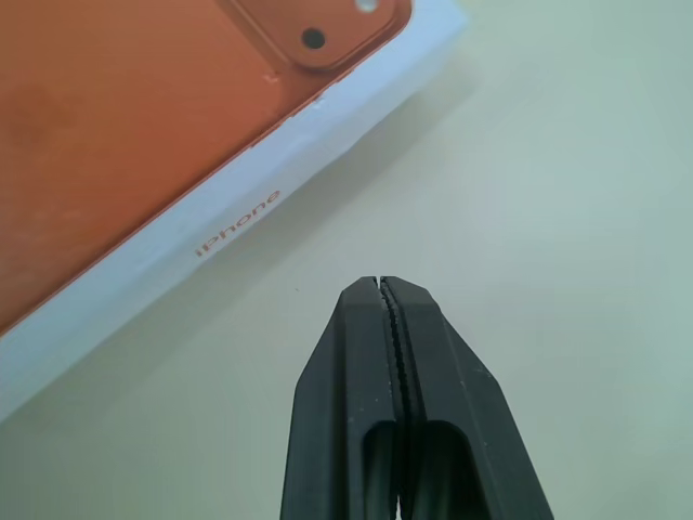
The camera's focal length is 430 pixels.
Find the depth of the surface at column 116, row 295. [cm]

10.5

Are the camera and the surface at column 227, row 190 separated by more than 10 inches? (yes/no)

No

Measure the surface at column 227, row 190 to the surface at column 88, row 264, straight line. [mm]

40

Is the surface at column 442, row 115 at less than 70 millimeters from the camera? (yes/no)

No

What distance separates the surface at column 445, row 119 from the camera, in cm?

15.5

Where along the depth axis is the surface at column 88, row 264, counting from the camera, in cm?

10.7

